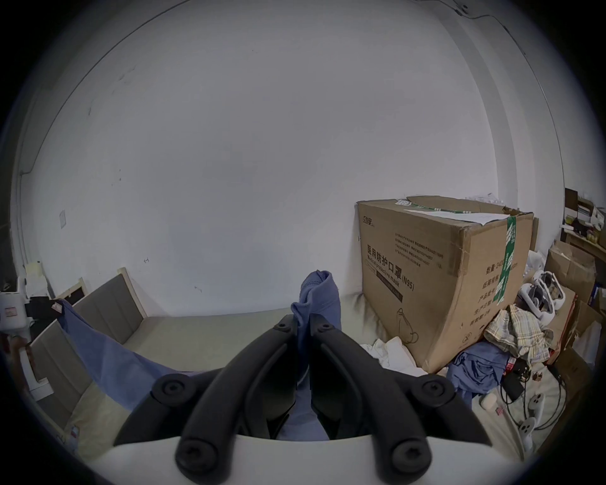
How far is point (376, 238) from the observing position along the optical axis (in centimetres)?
68.6

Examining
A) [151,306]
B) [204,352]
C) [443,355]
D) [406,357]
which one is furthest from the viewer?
[151,306]

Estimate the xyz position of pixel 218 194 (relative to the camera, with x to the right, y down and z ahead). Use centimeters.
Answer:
(-40.2, -23.3, 77.9)

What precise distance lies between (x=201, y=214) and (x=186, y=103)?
2.058 ft

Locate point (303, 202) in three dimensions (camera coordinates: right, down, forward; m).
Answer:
(0.005, -0.189, 0.820)

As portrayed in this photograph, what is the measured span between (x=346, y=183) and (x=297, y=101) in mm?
470

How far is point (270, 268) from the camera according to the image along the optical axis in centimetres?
89.6

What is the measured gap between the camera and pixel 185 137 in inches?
26.77

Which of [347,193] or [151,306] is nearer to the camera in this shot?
[347,193]

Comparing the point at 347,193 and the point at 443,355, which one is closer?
the point at 443,355

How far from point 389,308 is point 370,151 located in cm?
71.9

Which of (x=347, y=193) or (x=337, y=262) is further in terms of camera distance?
(x=337, y=262)

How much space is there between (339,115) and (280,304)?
1.03 metres

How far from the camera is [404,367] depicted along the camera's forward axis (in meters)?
0.41

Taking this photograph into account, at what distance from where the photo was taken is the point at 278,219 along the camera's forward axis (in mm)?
834

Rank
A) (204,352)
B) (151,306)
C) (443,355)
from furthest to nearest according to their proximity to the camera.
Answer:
(151,306) → (204,352) → (443,355)

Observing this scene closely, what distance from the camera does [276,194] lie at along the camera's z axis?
80.1 centimetres

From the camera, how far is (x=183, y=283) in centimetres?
88.6

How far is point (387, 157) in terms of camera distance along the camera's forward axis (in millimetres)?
777

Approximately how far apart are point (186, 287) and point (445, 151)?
1.76 metres

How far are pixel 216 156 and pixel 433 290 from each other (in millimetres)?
975

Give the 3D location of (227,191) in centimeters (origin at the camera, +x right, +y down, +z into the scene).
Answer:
(-35.7, -24.2, 77.9)

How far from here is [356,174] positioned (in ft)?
2.62
